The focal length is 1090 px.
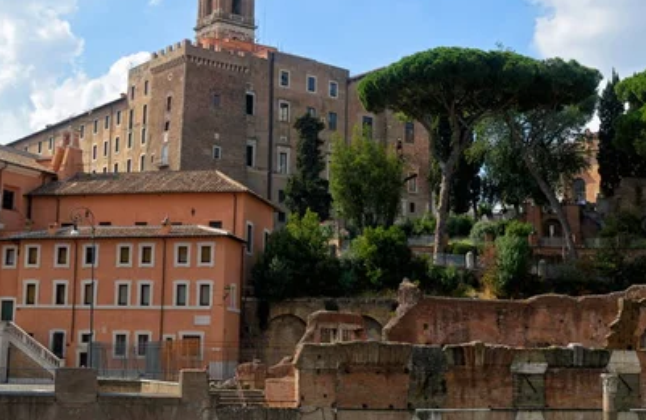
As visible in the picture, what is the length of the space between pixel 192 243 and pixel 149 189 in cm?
520

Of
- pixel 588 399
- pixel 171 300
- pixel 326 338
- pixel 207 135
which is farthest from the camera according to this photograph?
pixel 207 135

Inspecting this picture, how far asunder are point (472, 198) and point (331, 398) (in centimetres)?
4162

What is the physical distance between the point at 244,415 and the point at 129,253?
888 inches

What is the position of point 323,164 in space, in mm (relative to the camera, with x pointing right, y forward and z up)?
(-2, 70273, 2903)

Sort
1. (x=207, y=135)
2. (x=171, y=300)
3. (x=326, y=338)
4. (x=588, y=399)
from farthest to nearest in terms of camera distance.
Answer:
(x=207, y=135)
(x=171, y=300)
(x=326, y=338)
(x=588, y=399)

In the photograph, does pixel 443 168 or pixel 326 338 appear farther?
pixel 443 168

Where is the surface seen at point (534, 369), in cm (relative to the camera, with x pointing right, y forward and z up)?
(510, 2661, -385)

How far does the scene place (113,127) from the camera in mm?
78224

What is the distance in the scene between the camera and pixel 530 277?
4999 cm

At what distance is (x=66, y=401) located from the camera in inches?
967

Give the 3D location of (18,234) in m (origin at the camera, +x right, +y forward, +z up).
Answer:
(-13.86, 49.58, -1.10)

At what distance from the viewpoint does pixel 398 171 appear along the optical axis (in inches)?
2445

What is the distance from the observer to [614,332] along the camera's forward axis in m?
29.9

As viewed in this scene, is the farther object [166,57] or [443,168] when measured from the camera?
[166,57]

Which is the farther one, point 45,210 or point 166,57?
point 166,57

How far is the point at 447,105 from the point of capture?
52.1 m

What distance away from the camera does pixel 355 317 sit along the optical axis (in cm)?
3793

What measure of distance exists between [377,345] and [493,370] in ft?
9.57

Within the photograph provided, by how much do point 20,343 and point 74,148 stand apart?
14392 millimetres

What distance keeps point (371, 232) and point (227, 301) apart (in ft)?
25.7

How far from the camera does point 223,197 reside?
49311 mm

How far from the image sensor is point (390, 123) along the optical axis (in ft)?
255
